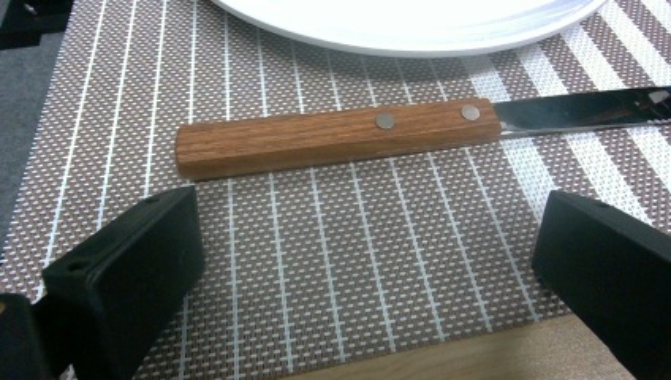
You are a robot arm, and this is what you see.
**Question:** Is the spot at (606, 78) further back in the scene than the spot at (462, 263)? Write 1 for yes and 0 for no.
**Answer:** 1

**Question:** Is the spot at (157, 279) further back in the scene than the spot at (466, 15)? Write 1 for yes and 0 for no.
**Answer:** 0

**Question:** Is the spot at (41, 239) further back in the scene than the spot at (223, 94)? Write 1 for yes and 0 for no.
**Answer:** 0

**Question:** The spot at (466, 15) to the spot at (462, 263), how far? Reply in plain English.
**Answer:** Straight-line distance, the spot at (466, 15) to the spot at (462, 263): 0.102 m.

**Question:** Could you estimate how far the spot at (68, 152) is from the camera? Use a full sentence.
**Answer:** The distance from the camera to the spot at (68, 152) is 0.110 m.

